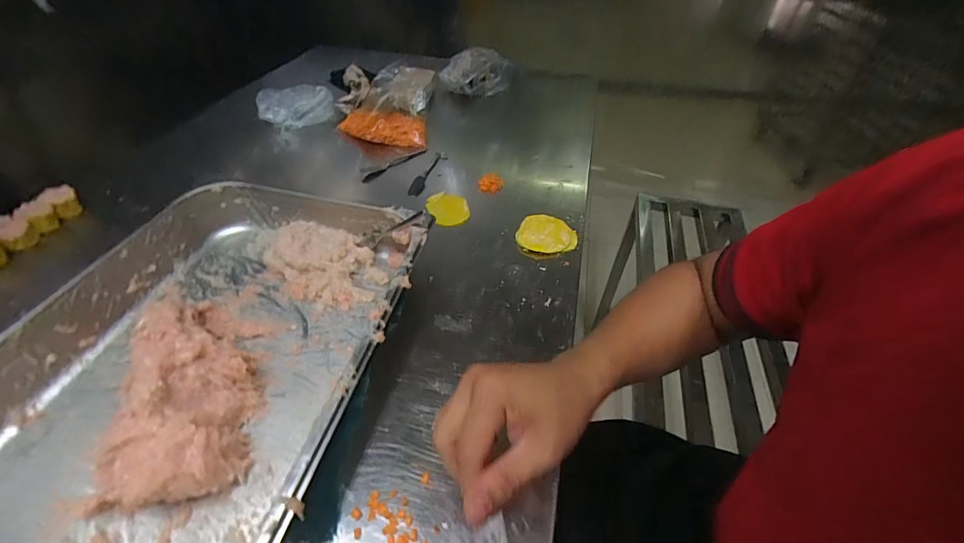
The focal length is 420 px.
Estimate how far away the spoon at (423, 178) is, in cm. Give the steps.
Opposite edges: (442, 152), (410, 196)
True span across the view: about 9.2 cm
Span in the image = sqrt((442 - 410)^2 + (196 - 152)^2) = 54 px
Distance from the camera = focal length * true span / span in the image = 420 * 9.2 / 54 = 71.6 cm
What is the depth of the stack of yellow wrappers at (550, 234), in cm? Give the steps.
Opposite edges: (518, 228), (578, 242)
True span across the view: about 9.0 cm
Span in the image = sqrt((578 - 518)^2 + (242 - 228)^2) = 62 px
Distance from the camera = focal length * true span / span in the image = 420 * 9.0 / 62 = 61.0 cm
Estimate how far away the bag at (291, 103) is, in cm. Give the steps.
Opposite edges: (257, 111), (334, 102)
True span across the view: about 14.9 cm
Span in the image = sqrt((334 - 257)^2 + (111 - 102)^2) = 78 px
Distance from the camera = focal length * true span / span in the image = 420 * 14.9 / 78 = 80.2 cm
